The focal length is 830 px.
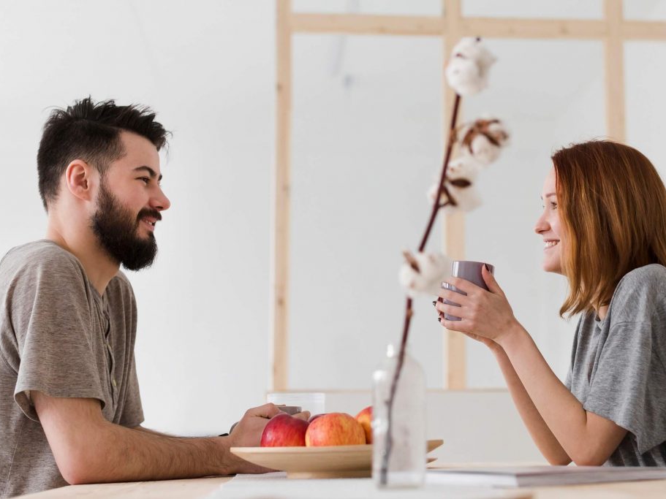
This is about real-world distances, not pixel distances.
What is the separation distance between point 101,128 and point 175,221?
2.78 meters

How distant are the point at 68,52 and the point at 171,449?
394 cm

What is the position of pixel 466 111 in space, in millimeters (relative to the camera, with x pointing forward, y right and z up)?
(4227, 683, 705)

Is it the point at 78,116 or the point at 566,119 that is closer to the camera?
the point at 78,116

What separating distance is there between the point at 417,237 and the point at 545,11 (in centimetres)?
135

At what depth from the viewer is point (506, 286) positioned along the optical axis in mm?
4051

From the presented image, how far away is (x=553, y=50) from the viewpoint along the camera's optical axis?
4.22 m

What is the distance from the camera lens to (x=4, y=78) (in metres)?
5.19

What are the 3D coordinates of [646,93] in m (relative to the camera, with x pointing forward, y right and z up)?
(4.20, 1.59, 0.79)

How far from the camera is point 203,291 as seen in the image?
460 centimetres

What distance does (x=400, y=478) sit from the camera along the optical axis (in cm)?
85

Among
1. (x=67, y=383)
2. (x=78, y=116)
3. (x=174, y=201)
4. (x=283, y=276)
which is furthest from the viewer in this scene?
(x=174, y=201)

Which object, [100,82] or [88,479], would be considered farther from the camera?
[100,82]

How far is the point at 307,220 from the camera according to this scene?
13.3ft

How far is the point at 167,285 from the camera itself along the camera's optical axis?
15.2 feet

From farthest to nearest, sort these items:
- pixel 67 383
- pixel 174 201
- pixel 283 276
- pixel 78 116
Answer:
pixel 174 201, pixel 283 276, pixel 78 116, pixel 67 383

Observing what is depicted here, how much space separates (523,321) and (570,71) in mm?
1318

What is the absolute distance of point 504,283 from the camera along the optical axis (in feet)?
13.3

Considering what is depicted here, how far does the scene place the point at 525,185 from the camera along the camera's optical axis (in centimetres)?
413

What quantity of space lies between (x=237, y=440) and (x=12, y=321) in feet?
1.51

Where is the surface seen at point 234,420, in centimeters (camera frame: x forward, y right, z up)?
(479, -57, -99)

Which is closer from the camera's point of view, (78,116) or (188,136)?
(78,116)

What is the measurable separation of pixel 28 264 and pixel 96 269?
0.35 meters
